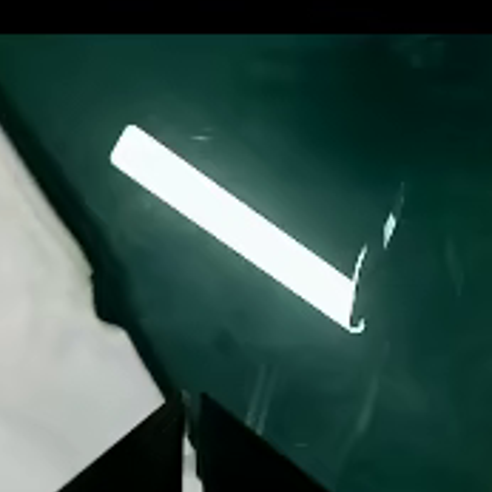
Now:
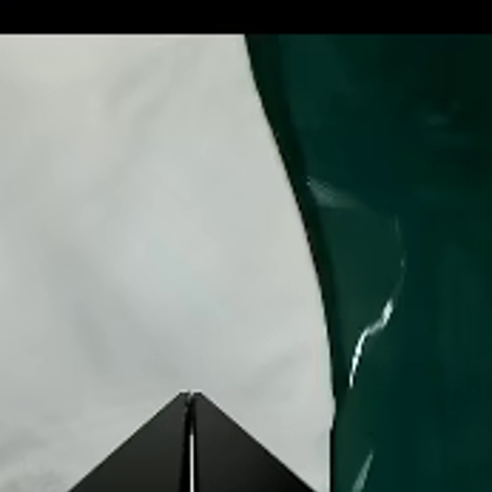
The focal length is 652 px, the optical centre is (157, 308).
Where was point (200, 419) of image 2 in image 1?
on the gripper
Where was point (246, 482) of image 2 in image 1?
on the gripper
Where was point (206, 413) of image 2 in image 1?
on the gripper
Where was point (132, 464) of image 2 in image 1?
on the gripper
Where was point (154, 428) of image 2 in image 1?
on the gripper
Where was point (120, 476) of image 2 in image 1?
on the gripper
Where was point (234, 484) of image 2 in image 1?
on the gripper
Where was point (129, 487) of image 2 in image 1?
on the gripper
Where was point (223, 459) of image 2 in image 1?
on the gripper
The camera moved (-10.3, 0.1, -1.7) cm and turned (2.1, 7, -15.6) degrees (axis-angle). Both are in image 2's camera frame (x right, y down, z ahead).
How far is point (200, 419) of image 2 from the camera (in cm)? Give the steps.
Match in image 1: it moves with the camera, so can't triangulate
Estimated depth ≈ 17.3 cm
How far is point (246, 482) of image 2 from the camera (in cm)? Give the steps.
Match in image 1: it moves with the camera, so can't triangulate
Estimated depth ≈ 13.6 cm
